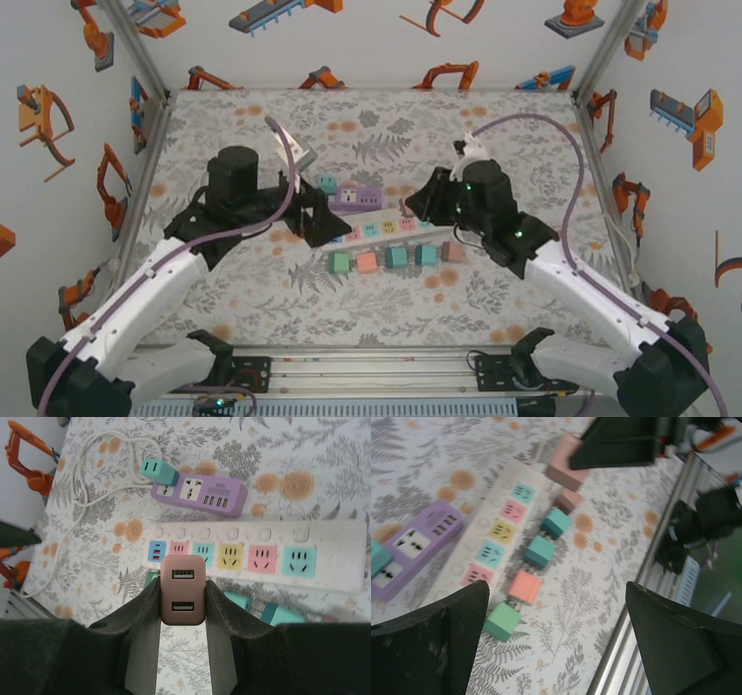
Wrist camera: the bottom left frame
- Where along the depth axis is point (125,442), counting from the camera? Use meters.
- Roughly 0.50 meters.
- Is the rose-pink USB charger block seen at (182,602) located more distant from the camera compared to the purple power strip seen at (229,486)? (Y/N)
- N
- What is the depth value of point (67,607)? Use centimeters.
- 53 centimeters, roughly.
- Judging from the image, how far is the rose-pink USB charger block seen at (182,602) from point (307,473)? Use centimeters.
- My estimate is 27 centimeters.
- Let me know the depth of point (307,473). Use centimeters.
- The depth is 30 centimeters.
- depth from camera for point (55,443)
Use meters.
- Somewhere near 0.69 meters.
